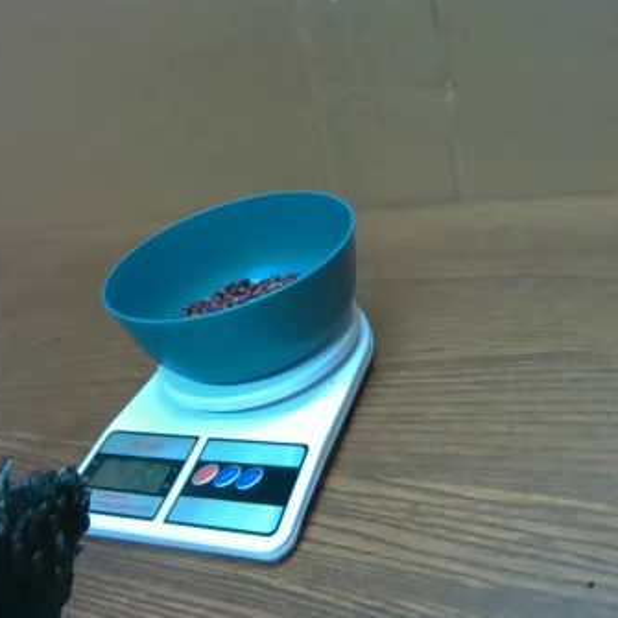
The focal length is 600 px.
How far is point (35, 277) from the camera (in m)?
0.70
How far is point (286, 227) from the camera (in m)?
0.46
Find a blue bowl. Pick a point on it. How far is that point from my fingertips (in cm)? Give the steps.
Where the fingertips would meet: pixel (379, 504), depth: about 9.5 cm
Blue bowl: pixel (272, 233), depth: about 46.7 cm
Ahead = object depth - fingertip depth = 46.7 - 9.5 = 37.2 cm
Right of the fingertips: about -8.4 cm
Down from the fingertips: about -7.4 cm
Total distance = sqrt(ahead^2 + right^2 + down^2) = sqrt(37.2^2 + (-8.4)^2 + (-7.4)^2) = 38.8 cm
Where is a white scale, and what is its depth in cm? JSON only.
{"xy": [207, 460], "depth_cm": 34.6}
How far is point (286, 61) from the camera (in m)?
0.62
